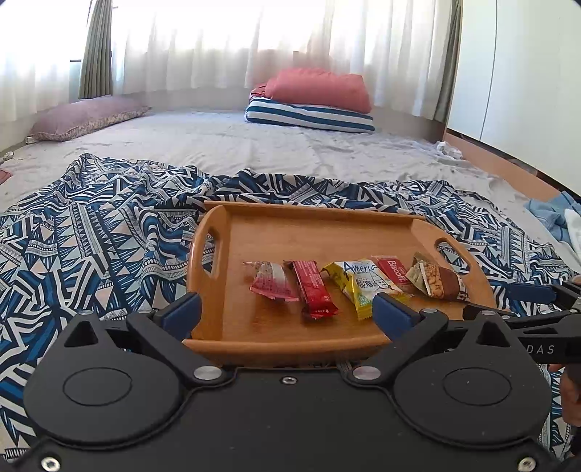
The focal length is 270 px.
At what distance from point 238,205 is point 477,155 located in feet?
4.535

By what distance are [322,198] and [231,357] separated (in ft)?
1.202

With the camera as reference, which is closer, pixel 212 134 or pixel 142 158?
pixel 142 158

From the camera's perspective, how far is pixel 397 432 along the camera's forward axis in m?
0.039

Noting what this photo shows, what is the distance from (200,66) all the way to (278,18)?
543 millimetres

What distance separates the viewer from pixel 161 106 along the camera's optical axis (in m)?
1.430

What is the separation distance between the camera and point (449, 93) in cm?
139.4

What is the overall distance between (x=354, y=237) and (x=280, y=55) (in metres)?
1.429

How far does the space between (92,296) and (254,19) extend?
64.11 inches

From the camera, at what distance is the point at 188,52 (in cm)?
127.7

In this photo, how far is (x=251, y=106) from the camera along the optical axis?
1172 mm

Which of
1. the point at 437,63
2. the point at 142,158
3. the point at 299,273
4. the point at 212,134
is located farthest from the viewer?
the point at 437,63

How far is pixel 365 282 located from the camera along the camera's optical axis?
27.7cm

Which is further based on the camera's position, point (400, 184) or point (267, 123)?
point (267, 123)

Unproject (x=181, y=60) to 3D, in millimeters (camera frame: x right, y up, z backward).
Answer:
(-641, 1001, -1298)

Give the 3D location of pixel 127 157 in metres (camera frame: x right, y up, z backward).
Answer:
(-0.441, 0.196, -0.630)

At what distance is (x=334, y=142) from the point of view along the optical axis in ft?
3.247

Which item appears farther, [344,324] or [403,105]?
[403,105]

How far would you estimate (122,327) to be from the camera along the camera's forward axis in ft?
0.259

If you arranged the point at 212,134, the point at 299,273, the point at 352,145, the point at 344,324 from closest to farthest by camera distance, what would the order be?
the point at 344,324 → the point at 299,273 → the point at 212,134 → the point at 352,145

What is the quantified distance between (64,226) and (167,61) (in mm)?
1445

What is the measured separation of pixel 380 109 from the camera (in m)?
1.542

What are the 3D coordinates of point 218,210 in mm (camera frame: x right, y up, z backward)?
(-96, 25, -361)
